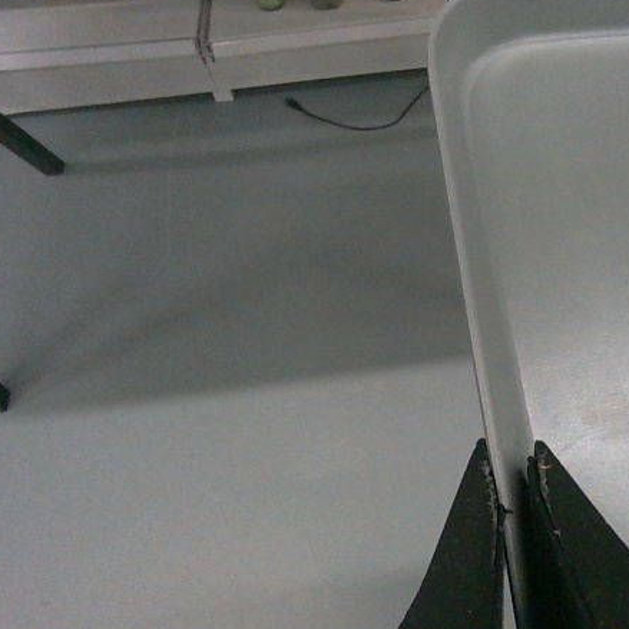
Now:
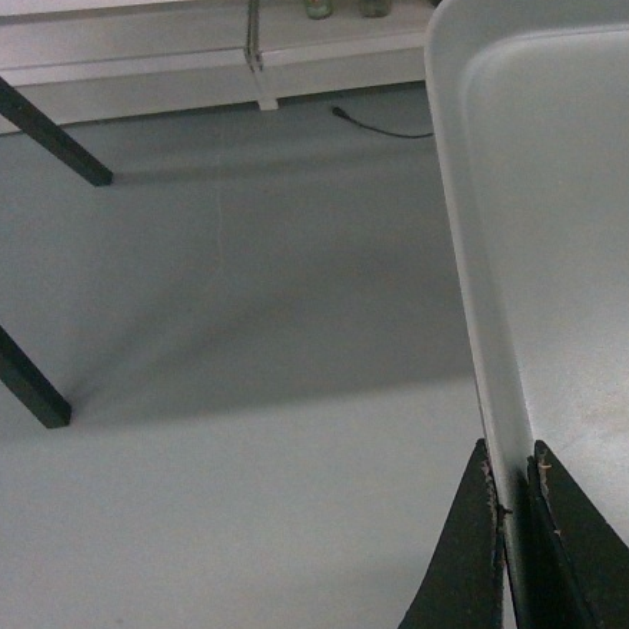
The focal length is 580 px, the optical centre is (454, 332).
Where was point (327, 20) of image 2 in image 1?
[279, 12]
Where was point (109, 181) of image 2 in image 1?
[60, 170]
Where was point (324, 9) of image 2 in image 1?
[275, 0]
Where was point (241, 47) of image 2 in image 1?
[192, 38]
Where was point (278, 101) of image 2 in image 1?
[233, 92]
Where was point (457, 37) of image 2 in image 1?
moved
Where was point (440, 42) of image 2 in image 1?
moved
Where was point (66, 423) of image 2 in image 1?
[4, 408]
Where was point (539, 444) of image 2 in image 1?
on the gripper
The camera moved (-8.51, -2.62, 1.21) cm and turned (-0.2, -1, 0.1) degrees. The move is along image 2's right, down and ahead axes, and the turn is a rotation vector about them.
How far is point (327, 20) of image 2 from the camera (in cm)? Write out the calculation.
Match in image 1: (279, 12)
Lens distortion: small
With the camera's turn undone = (279, 12) rotated by (0.2, 1, -0.1) degrees = (289, 11)
Shift in x = 289 - 327 = -38 px
Pixels from centre = 289 - 454 = -165 px
Depth = (focal length * move right - pixels from centre * move ahead) / shift = (580 * (-8.51) - (-165) * 1.21) / (-38) = (-4935.8 - (-199.65)) / (-38) = -4736.15 / (-38) = 124.6 cm
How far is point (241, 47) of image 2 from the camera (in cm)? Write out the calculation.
Match in image 1: (192, 38)
Lens distortion: small
With the camera's turn undone = (192, 38) rotated by (0.2, 1, -0.1) degrees = (203, 38)
Shift in x = 203 - 241 = -38 px
Pixels from centre = 203 - 454 = -251 px
Depth = (focal length * move right - pixels from centre * move ahead) / shift = (580 * (-8.51) - (-251) * 1.21) / (-38) = (-4935.8 - (-303.71)) / (-38) = -4632.09 / (-38) = 121.9 cm
